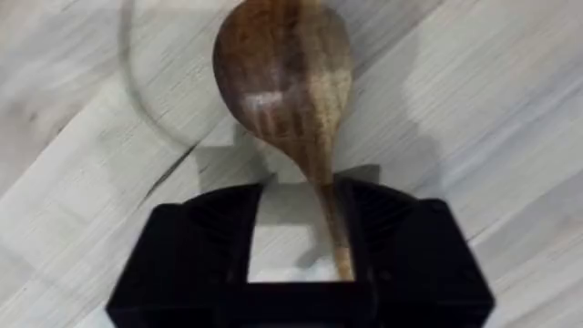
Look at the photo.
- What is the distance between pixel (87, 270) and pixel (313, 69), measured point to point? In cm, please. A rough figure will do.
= 20
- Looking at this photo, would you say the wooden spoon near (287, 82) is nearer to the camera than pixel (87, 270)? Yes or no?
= Yes
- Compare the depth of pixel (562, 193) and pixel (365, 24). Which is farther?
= pixel (562, 193)
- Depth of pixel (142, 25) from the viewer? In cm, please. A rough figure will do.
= 17
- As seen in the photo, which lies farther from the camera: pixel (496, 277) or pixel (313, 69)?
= pixel (496, 277)
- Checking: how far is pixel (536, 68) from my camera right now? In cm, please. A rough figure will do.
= 19
